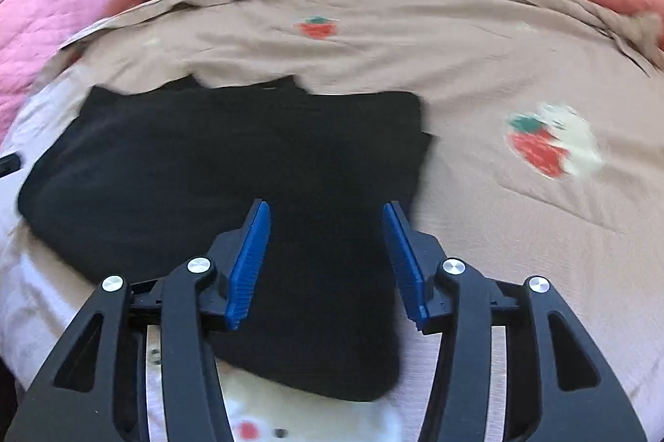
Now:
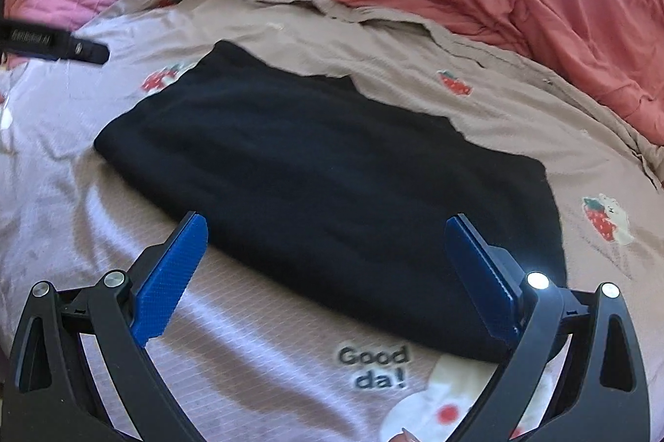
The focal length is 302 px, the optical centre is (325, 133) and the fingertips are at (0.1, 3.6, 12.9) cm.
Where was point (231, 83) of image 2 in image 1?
[96, 124]
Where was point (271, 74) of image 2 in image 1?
[124, 102]
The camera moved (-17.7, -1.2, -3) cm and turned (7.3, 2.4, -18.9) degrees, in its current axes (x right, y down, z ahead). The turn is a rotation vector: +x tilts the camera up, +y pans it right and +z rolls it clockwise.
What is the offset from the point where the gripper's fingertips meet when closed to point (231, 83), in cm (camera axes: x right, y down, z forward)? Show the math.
Same point in image 1: (96, 124)
Lens distortion: too large to triangulate
Depth by eye: about 30.6 cm
Right of the camera: about -10.0 cm
Down from the camera: about -5.4 cm
From the fingertips = (right, down, depth) - fingertips = (-10.0, -5.4, 30.6) - (0.1, 3.6, 12.9) = (-10.1, -9.0, 17.7) cm
Would the fingertips close on that exact spot? no
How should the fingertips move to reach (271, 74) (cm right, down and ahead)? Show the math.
Same point in image 1: (124, 102)
Lens distortion: too large to triangulate
Depth by eye: about 33.6 cm
Right of the camera: about -6.2 cm
Down from the camera: about -6.8 cm
From the fingertips = (right, down, depth) - fingertips = (-6.2, -6.8, 33.6) - (0.1, 3.6, 12.9) = (-6.3, -10.4, 20.7) cm
Would the fingertips close on that exact spot? no
